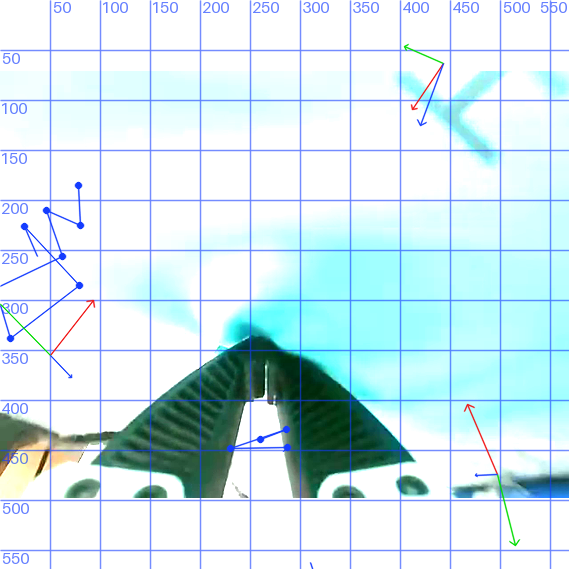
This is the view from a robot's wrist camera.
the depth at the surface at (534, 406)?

5.5 inches

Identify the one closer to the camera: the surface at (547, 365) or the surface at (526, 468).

The surface at (547, 365)

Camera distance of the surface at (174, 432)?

3.5 inches

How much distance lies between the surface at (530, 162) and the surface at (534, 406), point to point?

3.6 inches

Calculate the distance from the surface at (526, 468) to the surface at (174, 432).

6.0 inches

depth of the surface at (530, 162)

3.4 inches

